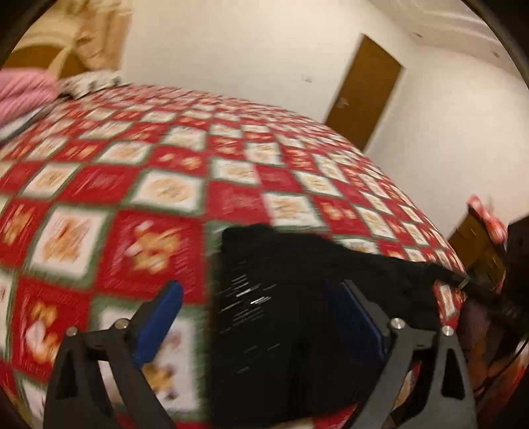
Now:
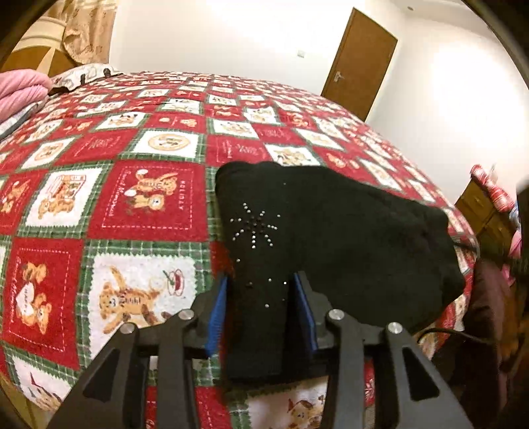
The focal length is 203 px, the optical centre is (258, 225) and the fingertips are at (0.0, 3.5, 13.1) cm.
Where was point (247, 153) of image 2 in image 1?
[246, 205]
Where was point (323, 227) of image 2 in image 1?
[310, 296]
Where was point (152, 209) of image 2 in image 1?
[155, 269]
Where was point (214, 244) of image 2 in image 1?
[211, 308]
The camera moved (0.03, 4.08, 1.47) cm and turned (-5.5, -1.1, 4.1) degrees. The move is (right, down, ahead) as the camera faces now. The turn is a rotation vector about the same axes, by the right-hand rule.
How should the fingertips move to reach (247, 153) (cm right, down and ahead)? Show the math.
Match in image 1: (246, 205)
Lens distortion: too large to triangulate
Depth by eye ≈ 23.9 cm
Right of the camera ≈ -1.4 cm
Down from the camera ≈ -8.8 cm
Offset = (right, down, depth) - fingertips = (-1.4, -8.8, 23.9) - (0.0, 3.5, 13.1) = (-1.4, -12.3, 10.8) cm
Between the fingers? no
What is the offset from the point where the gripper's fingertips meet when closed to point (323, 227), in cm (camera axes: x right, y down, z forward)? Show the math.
Match in image 1: (310, 296)
Lens distortion: too large to triangulate
Depth by eye ≈ 14.6 cm
Right of the camera = (x - centre x) × depth / focal length = (323 - 258) × 14.6 / 203 = 4.7 cm
Down from the camera = (y - centre y) × depth / focal length = (227 - 225) × 14.6 / 203 = 0.1 cm
Offset = (right, down, depth) - fingertips = (4.7, 0.1, 14.6) - (0.0, 3.5, 13.1) = (4.7, -3.4, 1.5) cm
Between the fingers? no
